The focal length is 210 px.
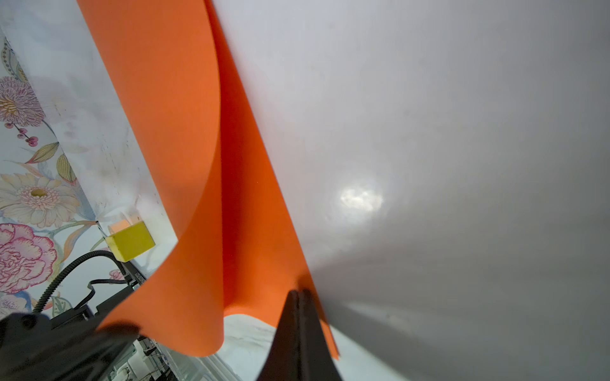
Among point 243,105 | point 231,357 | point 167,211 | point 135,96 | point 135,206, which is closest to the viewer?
point 243,105

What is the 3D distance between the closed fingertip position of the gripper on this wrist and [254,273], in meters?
0.029

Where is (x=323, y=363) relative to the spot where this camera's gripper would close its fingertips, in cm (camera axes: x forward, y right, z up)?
(-3.6, 0.8, 0.3)

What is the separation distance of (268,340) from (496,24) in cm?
16.9

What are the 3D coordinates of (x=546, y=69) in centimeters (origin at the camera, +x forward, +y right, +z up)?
(3.4, 4.0, 1.6)

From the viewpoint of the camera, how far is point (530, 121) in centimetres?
3.7

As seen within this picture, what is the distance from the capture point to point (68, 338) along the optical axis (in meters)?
0.076

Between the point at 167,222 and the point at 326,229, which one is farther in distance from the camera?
the point at 167,222

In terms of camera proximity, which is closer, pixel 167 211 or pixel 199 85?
pixel 199 85

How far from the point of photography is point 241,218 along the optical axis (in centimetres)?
10.3

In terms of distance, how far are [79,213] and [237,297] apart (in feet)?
2.117

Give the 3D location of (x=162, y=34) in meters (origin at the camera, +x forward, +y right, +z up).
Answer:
(0.082, -0.052, 0.053)

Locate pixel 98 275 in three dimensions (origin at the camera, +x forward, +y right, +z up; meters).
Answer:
(0.577, -0.539, -0.243)

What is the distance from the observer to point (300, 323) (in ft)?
0.237

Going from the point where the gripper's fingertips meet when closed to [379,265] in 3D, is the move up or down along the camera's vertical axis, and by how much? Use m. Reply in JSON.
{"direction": "up", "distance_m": 0.026}

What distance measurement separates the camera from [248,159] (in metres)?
0.084

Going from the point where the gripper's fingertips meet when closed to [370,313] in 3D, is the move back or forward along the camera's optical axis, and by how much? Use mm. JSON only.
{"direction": "back", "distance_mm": 19}

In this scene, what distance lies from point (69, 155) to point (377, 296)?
0.603 meters

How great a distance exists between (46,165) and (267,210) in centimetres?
68.0

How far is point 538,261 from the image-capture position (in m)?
0.043

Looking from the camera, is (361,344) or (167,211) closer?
(361,344)

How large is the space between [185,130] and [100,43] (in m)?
0.092

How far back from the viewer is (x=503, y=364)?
5.4 centimetres

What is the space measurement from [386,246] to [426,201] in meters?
0.018

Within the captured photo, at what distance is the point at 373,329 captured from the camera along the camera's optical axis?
0.078 metres

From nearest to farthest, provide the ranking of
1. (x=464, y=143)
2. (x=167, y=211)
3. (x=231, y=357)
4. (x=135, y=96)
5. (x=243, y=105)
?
(x=464, y=143) < (x=243, y=105) < (x=135, y=96) < (x=167, y=211) < (x=231, y=357)

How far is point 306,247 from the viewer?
3.29 inches
